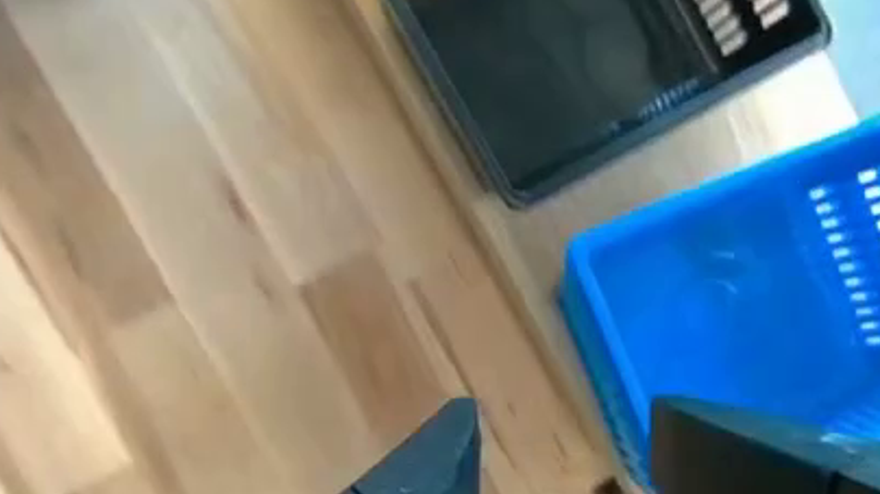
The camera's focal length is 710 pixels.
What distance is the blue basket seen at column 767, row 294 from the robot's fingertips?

About 25.4 centimeters.

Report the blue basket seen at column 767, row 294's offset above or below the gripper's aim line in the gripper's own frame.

Down by 5.8 centimeters.

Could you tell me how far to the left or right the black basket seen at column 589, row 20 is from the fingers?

Right by 2.8 centimeters.

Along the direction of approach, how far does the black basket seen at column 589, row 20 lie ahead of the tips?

About 26.7 centimeters.

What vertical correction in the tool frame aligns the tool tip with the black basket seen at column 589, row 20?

Up by 6.5 centimeters.

